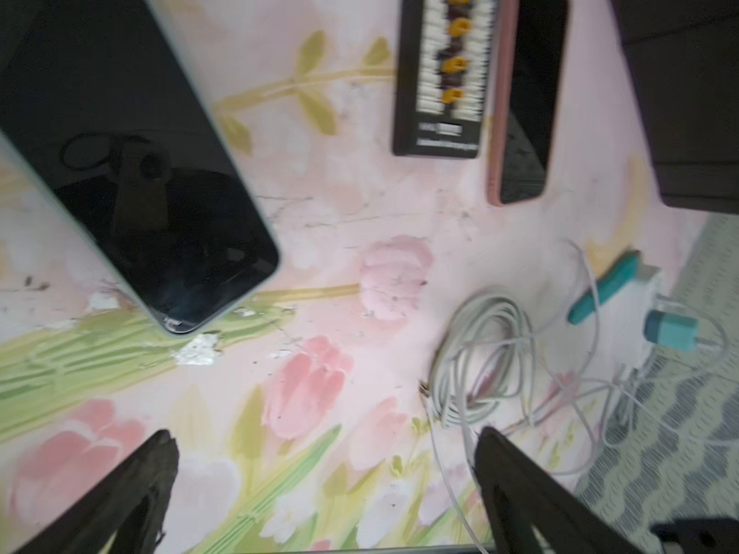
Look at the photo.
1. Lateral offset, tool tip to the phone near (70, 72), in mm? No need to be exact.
left: 102 mm
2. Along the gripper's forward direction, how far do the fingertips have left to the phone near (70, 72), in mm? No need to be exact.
approx. 82 mm
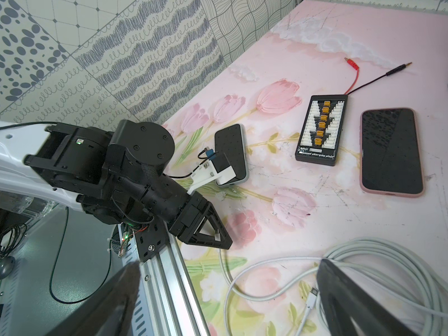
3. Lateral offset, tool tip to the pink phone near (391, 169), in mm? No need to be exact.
right: 252 mm
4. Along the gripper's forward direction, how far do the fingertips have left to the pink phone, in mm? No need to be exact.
approx. 193 mm
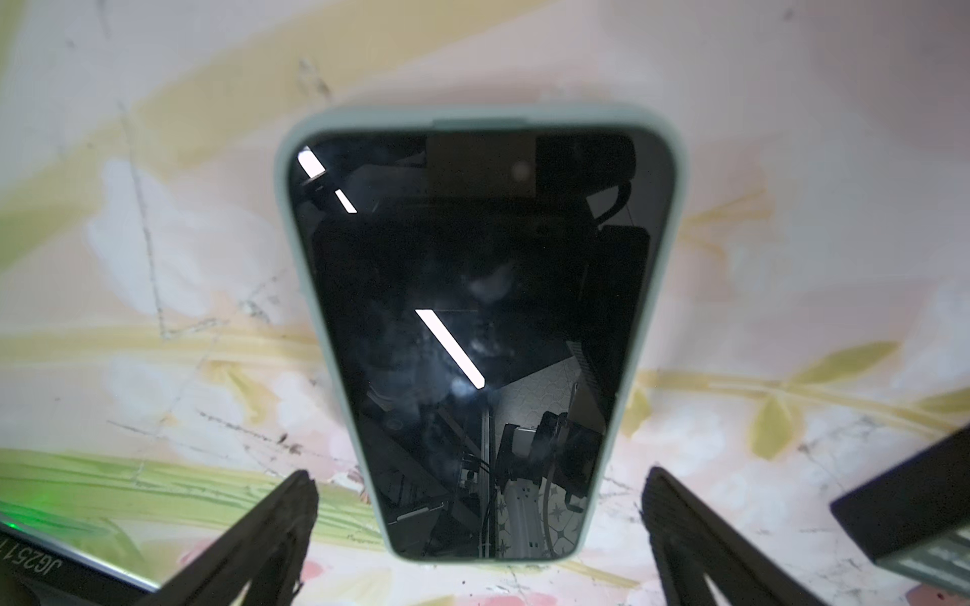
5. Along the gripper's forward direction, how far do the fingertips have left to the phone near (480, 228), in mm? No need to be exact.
approx. 10 mm
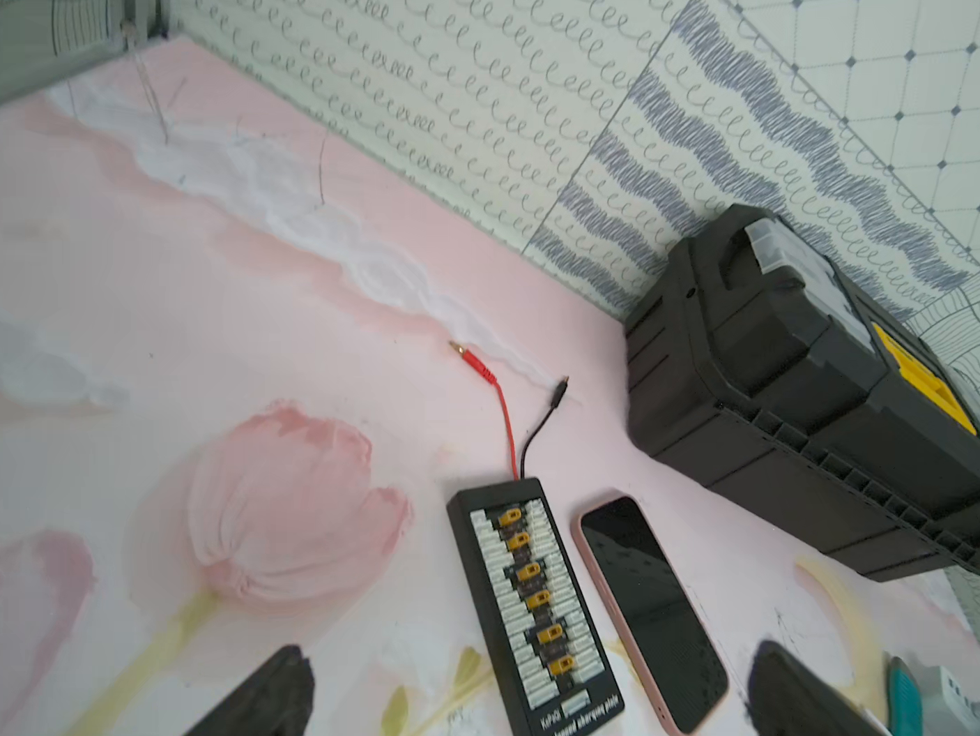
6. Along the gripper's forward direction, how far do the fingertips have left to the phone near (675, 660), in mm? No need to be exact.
approx. 153 mm
